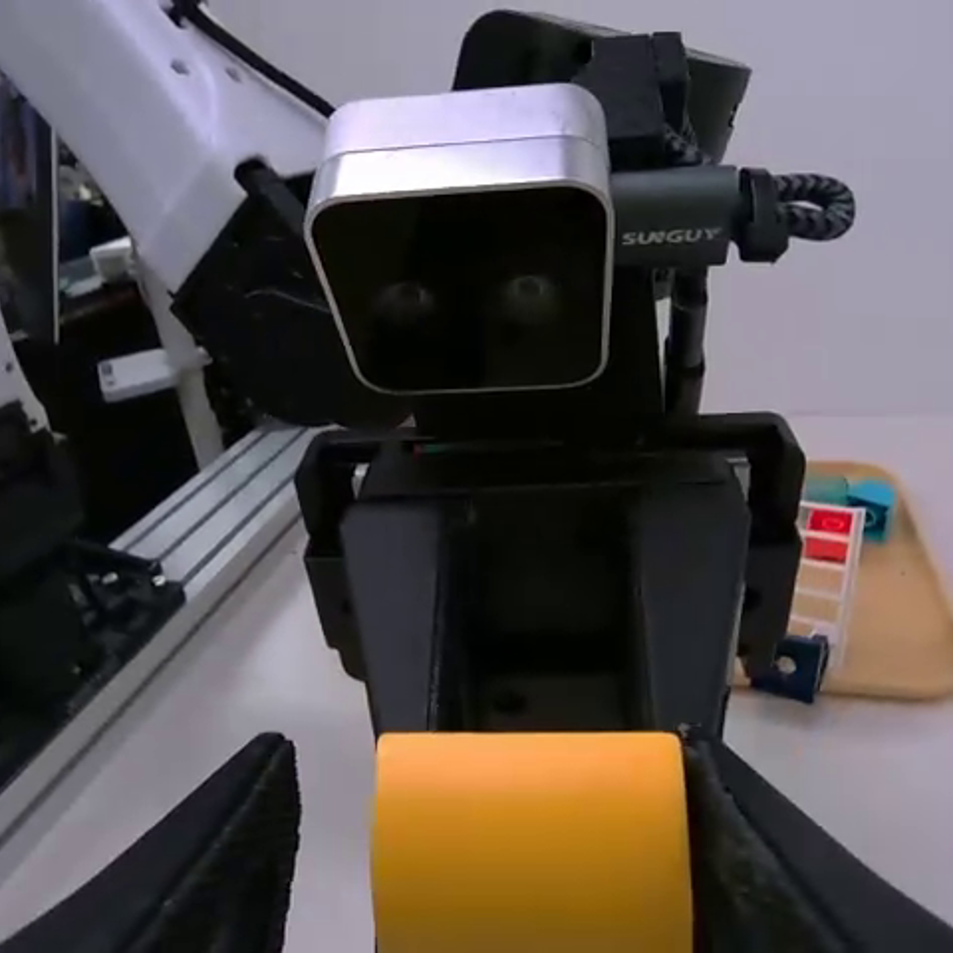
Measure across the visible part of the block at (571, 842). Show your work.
True size ~ 3.1 cm
Endpoints: (372, 842), (687, 842)
Size in pixels = 687 - 372 = 315 px
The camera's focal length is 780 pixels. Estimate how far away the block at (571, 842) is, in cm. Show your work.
Distance = focal length * true size / size in pixels = 780 * 3.1 / 315 = 7.7 cm
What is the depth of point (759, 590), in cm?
16.9
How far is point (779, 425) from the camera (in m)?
0.15
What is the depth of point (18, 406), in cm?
37.9
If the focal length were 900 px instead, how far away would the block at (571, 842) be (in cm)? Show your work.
Distance = focal length * true size / size in pixels = 900 * 3.1 / 315 = 8.9 cm
